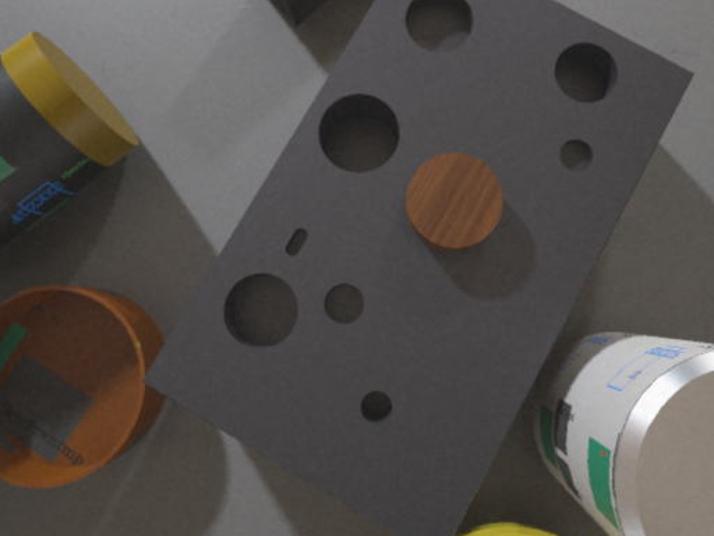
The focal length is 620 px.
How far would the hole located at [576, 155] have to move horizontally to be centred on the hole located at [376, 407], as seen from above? 11.8 centimetres
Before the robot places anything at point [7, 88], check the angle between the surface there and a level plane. 4°
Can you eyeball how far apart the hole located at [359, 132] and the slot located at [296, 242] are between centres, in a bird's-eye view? 4.7 centimetres
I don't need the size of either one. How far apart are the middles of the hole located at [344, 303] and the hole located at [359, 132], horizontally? 6.4 centimetres
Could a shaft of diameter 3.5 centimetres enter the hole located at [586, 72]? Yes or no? No
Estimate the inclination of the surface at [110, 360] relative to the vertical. 90°
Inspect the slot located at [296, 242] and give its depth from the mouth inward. 0.6 centimetres
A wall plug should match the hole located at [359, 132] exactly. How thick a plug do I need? 3.1 centimetres
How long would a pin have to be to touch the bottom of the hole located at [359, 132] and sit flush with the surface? 2.9 centimetres
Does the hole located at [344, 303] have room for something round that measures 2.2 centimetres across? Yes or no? No
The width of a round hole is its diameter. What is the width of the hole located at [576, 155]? 1.3 centimetres
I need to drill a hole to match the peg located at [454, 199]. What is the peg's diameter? 3.4 centimetres
